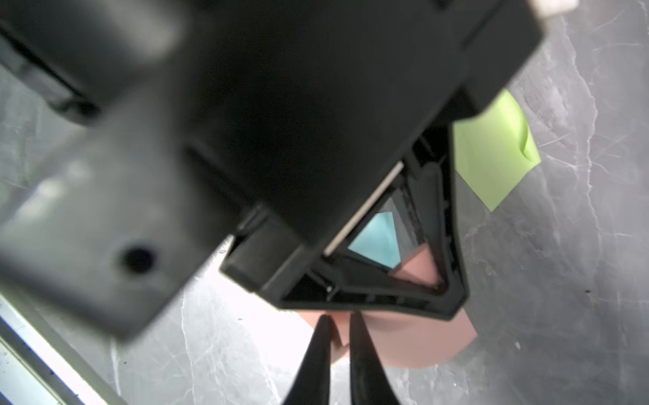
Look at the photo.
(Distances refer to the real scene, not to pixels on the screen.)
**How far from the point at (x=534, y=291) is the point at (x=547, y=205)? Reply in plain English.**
69 mm or so.

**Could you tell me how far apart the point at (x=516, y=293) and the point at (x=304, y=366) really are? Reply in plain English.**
My estimate is 202 mm.

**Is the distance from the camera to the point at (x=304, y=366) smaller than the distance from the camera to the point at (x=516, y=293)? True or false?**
true

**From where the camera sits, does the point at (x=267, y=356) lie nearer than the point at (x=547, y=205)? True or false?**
true

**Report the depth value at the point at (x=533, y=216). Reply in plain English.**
It's 192 mm away.

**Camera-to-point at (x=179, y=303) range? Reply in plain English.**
About 163 mm from the camera.

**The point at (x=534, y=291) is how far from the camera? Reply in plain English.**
190 mm or so.

